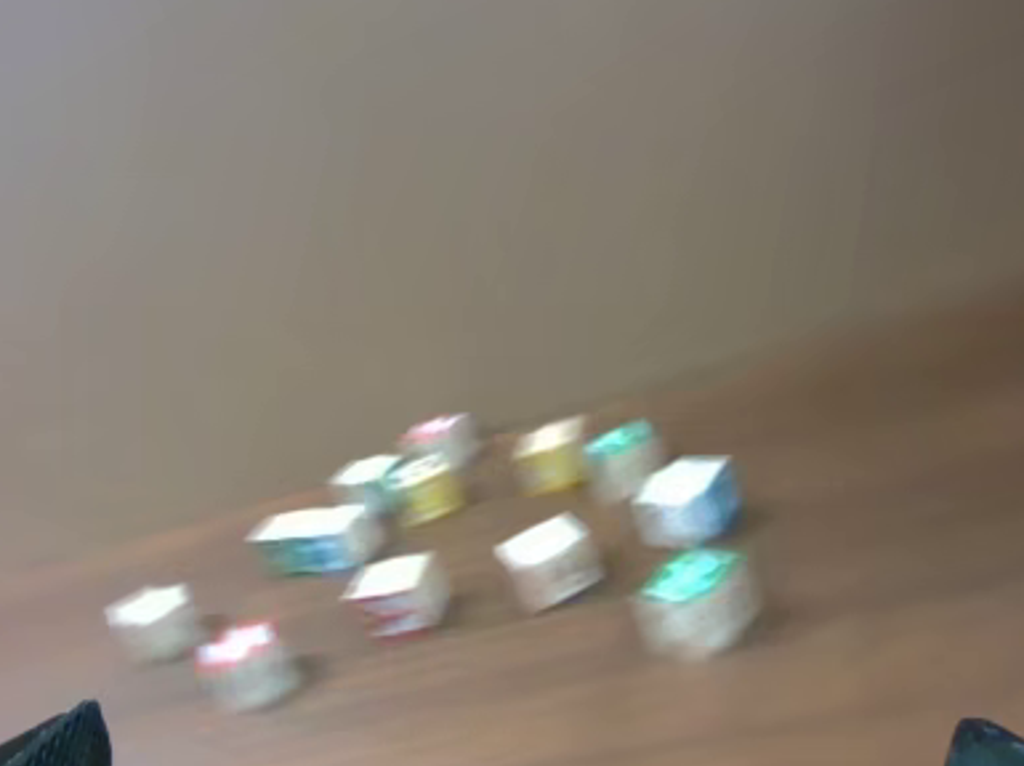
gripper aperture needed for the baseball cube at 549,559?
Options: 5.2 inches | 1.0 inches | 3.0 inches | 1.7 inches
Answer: 1.7 inches
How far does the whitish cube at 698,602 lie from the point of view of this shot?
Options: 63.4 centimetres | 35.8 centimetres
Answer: 35.8 centimetres
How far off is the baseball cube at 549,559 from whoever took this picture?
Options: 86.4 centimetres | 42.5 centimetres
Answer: 42.5 centimetres
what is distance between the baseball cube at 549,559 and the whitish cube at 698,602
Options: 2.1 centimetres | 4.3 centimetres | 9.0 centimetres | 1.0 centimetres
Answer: 9.0 centimetres
